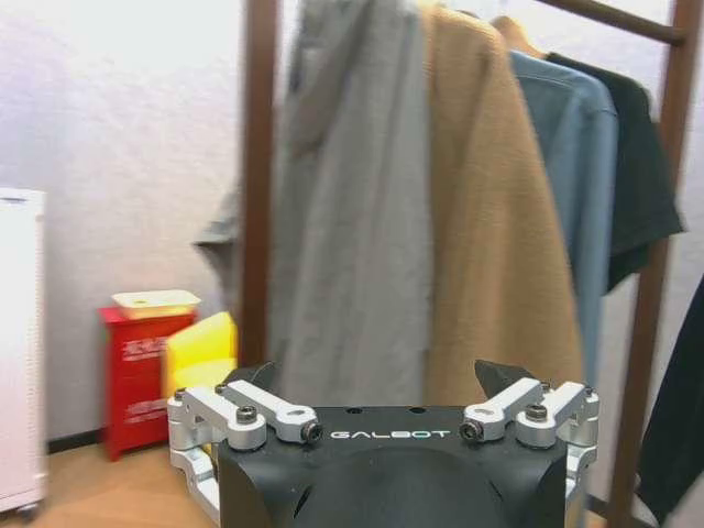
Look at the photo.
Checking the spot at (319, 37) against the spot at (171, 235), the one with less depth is the spot at (319, 37).
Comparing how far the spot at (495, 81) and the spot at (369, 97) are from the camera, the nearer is the spot at (495, 81).
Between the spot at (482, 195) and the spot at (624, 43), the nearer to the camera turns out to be the spot at (482, 195).
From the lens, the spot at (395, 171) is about 40 cm away.
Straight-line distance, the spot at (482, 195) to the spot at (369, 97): 17 cm.
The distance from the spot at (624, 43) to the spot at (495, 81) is 136 cm.
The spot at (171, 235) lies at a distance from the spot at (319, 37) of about 132 cm.
